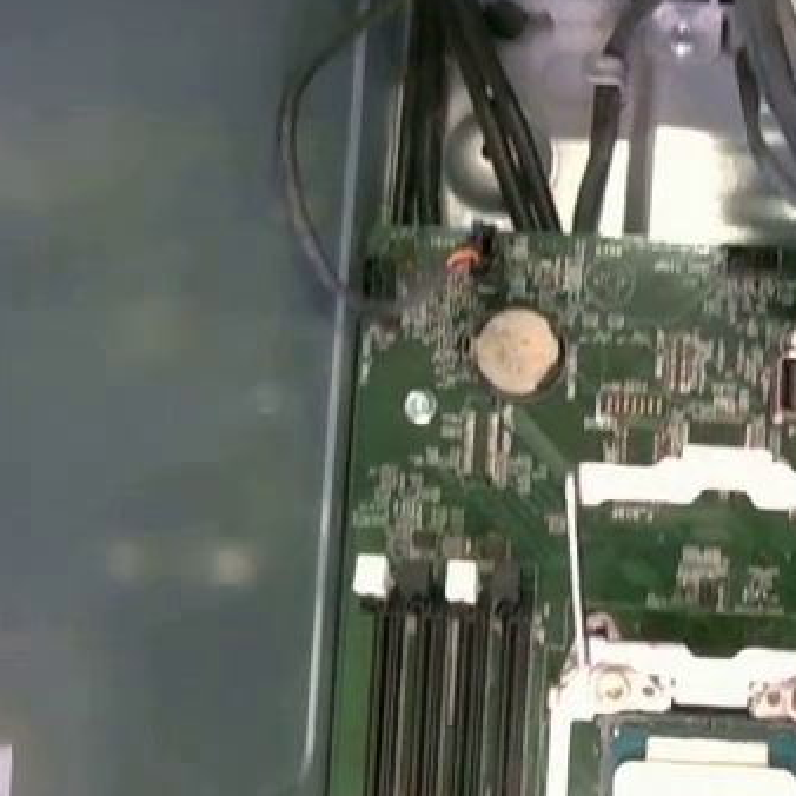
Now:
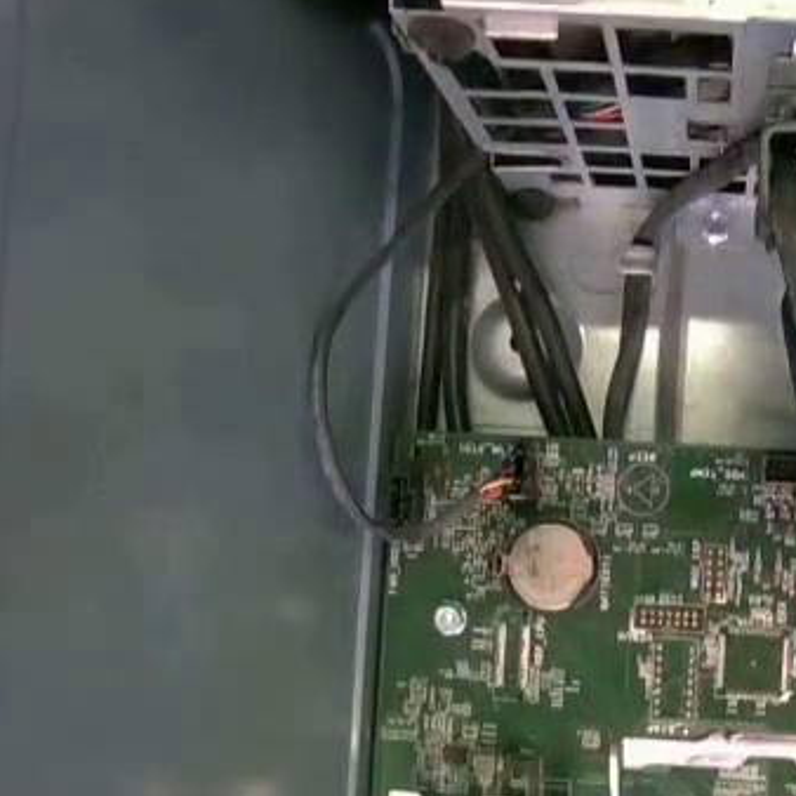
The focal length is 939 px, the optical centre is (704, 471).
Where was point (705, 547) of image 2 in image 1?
[669, 337]
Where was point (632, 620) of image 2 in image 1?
[598, 407]
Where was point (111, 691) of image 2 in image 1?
[74, 321]
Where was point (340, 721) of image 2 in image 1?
[310, 492]
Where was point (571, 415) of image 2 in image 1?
[540, 220]
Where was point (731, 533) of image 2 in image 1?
[695, 323]
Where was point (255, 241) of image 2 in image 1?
out of view
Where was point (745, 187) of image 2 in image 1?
out of view
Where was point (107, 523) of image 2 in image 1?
[70, 154]
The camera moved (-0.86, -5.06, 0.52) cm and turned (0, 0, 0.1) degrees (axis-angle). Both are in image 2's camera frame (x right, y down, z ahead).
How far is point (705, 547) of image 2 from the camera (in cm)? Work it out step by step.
Match in image 1: (669, 337)
Lens distortion: small
Corrected for the turn = (669, 337) rotated by (0, 0, -0.1) degrees = (669, 337)
Shift in y = 337 − 547 = -210 px
Pixels from centre = 337 − 471 = -134 px
Depth = (focal length × move down − pixels from centre × move ahead) ÷ shift = (939 × (-5.06) − (-134) × 0.52) ÷ (-210) = (-4751.34 − (-69.68)) ÷ (-210) = -4681.66 ÷ (-210) = 22.3 cm
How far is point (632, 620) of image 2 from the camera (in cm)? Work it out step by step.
Match in image 1: (598, 407)
Lens distortion: small
Corrected for the turn = (598, 407) rotated by (0, 0, -0.1) degrees = (598, 407)
Shift in y = 407 − 620 = -213 px
Pixels from centre = 407 − 471 = -64 px
Depth = (focal length × move down − pixels from centre × move ahead) ÷ shift = (939 × (-5.06) − (-64) × 0.52) ÷ (-213) = (-4751.34 − (-33.28)) ÷ (-213) = -4718.06 ÷ (-213) = 22.2 cm
